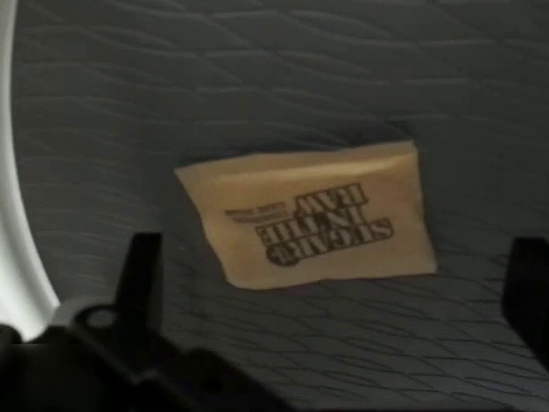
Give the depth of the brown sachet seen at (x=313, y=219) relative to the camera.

roughly 183 mm

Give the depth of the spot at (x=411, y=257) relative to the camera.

roughly 189 mm

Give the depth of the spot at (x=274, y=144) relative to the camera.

roughly 169 mm

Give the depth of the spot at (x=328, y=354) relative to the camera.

roughly 227 mm

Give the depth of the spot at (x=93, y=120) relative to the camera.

roughly 168 mm

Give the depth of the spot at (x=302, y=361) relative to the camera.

roughly 231 mm

